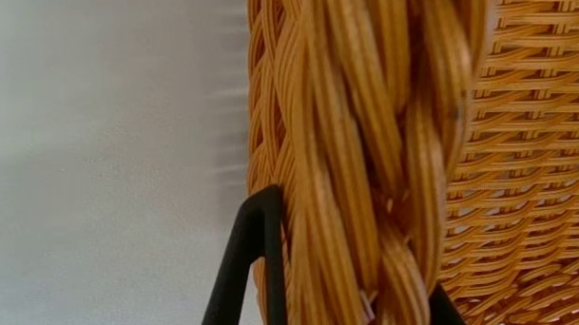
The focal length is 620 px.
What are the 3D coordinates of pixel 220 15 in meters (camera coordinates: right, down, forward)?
(-0.017, -0.035, 0.155)

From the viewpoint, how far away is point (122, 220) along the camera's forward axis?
0.168m

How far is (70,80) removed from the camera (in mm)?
145

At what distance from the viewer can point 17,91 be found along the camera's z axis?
140mm

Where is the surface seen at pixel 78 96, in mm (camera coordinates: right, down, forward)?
(-50, -15, 147)

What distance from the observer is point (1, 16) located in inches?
5.21

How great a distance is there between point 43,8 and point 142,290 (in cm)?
8.6

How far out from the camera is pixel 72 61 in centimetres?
14.3

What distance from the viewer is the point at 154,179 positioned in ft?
0.547

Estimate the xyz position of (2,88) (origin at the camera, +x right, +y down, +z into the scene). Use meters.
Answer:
(-0.065, -0.016, 0.139)

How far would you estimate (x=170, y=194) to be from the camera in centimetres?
17.1

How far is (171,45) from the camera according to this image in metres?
0.152

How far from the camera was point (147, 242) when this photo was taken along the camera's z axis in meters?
0.175
